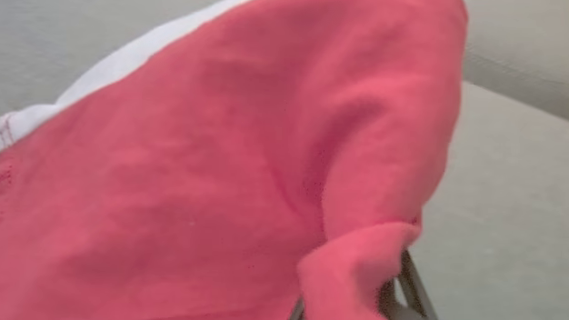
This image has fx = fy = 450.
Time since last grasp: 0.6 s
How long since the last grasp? It has been 0.6 s since the last grasp.
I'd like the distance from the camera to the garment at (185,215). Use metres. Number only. 0.107
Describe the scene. A large piece of pinkish-red fabric with a white part along its upper left edge fills most of the view. Gripper jaws are at the bottom, by a bunched fold of the fabric. The background is a plain, pale grey surface, and the image is slightly blurry.
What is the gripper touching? It is touching a bunched fold of pinkish-red fabric.
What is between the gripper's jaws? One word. Fabric
